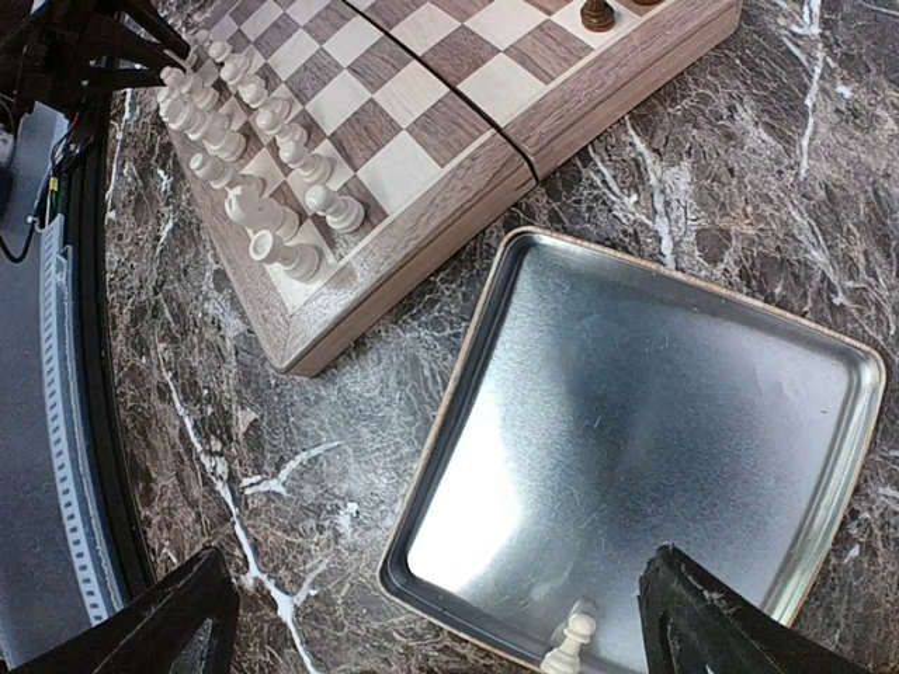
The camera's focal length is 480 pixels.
lateral gap to the grey metal tray @ (635, 407) (mm; positive means left) ... -77
lateral gap to the white pawn @ (344, 214) (mm; positive means left) ... 39
the board @ (441, 106) from fingertips, gripper axes (mm; use signs: + is left and up and forward) ... [-1, 95, 161]
axial distance tip to the grey metal tray @ (635, 407) (mm) ... 86
